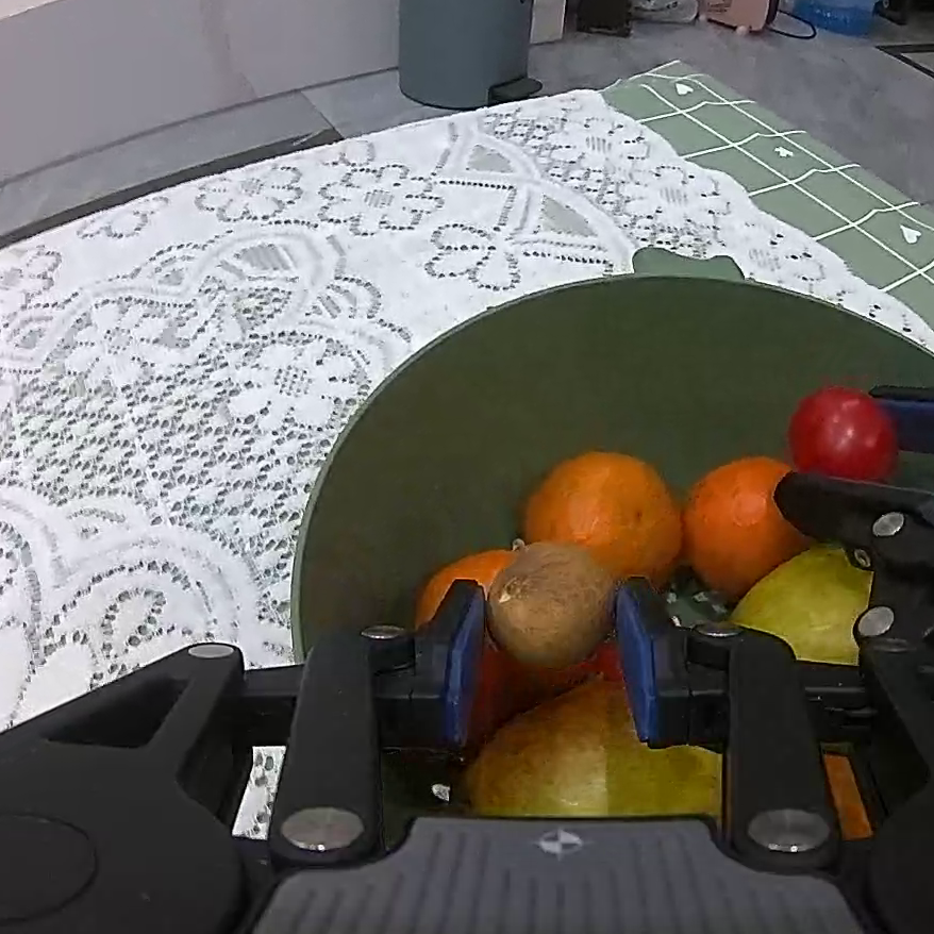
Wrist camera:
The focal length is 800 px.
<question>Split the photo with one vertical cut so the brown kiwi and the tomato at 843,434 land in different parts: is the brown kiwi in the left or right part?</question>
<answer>left</answer>
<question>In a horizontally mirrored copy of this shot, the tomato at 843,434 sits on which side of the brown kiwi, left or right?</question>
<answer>left</answer>
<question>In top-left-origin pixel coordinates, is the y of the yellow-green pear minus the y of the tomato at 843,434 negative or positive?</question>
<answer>positive</answer>
